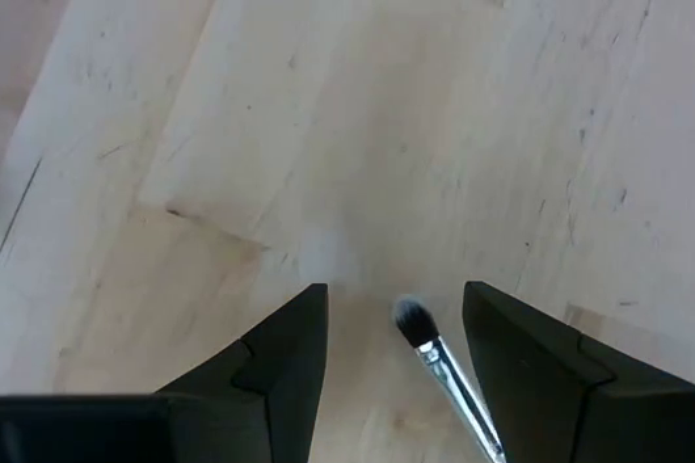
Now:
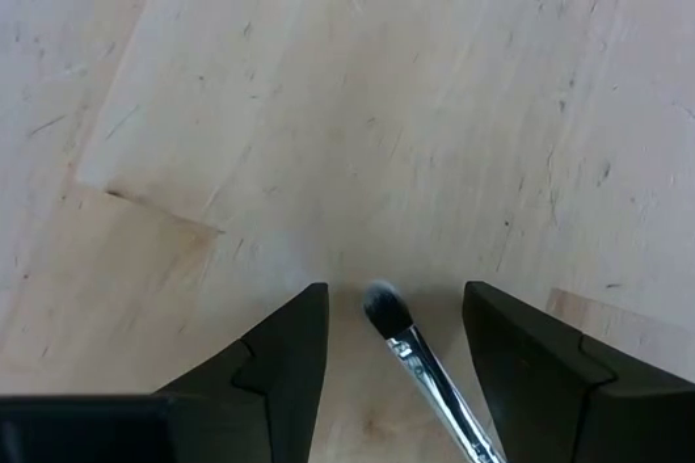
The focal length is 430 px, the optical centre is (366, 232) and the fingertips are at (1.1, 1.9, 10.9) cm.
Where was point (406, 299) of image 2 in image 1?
[432, 311]
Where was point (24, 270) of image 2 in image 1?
[96, 280]
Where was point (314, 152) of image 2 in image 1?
[350, 176]
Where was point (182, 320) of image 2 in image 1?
[233, 327]
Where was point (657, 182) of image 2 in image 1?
[672, 208]
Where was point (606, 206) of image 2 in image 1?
[621, 229]
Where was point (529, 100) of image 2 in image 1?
[550, 128]
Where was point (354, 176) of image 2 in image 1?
[387, 197]
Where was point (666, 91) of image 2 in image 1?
[684, 120]
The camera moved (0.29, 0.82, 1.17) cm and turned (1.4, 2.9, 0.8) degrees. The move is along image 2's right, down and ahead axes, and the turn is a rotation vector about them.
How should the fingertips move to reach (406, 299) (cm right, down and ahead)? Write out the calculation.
Match in image 1: (432, 311)
Lens distortion: small
With the camera's turn undone = (432, 311) rotated by (-1.4, -2.9, -0.8) degrees = (411, 321)
Shift in y = 321 − 299 = 22 px
Pixels from centre = 321 − 232 = 89 px
Depth = (focal length × move down − pixels from centre × move ahead) / shift = (430 × 0.82 − 89 × 1.17) / 22 = (352.6 − 104.13) / 22 = 248.47 / 22 = 11.3 cm
Right of the camera = (x − centre x) × depth / focal length = (406 − 366) × 11.3 / 430 = 1.1 cm
Down from the camera = (y − centre y) × depth / focal length = (299 − 232) × 11.3 / 430 = 1.8 cm
From the fingertips = (right, down, depth) − fingertips = (1.1, 1.8, 11.3) − (1.1, 1.9, 10.9) = (0.0, -0.1, 0.4) cm
Between the fingers? yes
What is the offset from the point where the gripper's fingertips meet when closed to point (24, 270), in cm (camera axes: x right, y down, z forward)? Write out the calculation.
Match in image 1: (96, 280)
Lens distortion: small
With the camera's turn undone = (96, 280) rotated by (-1.4, -2.9, -0.8) degrees = (64, 297)
Shift in x = 64 − 24 = 40 px
Pixels from centre = 64 − 366 = -302 px
Depth = (focal length × move right − pixels from centre × move ahead) / shift = (430 × 0.29 − (-302) × 1.17) / 40 = (124.7 − (-353.34)) / 40 = 478.04 / 40 = 12.0 cm
Right of the camera = (x − centre x) × depth / focal length = (24 − 366) × 12.0 / 430 = -9.5 cm
Down from the camera = (y − centre y) × depth / focal length = (270 − 232) × 12.0 / 430 = 1.1 cm
From the fingertips = (right, down, depth) − fingertips = (-9.5, 1.1, 12.0) − (1.1, 1.9, 10.9) = (-10.6, -0.8, 1.1) cm
Between the fingers? no
